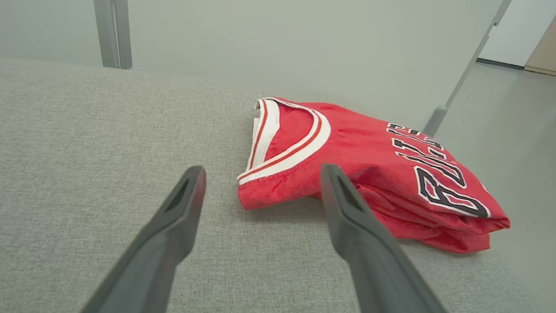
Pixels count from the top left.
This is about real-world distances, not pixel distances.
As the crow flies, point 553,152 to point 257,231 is 2.12 metres.
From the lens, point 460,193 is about 0.25 metres away.
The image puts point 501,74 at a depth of 3.06 metres.
